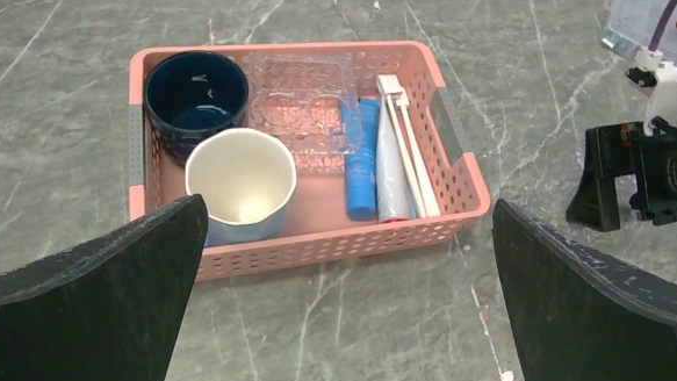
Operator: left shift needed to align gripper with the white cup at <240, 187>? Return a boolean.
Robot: True
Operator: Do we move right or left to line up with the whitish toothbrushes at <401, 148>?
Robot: right
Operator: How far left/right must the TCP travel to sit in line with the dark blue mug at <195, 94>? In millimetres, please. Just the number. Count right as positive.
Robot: -163
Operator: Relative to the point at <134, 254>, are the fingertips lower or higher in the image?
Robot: Higher
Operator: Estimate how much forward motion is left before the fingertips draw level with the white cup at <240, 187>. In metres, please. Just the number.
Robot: 0.147
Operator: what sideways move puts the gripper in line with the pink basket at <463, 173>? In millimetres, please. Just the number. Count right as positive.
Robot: 94
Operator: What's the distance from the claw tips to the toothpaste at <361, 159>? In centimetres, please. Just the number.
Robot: 35.8
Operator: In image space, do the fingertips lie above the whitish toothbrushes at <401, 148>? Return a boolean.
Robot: False
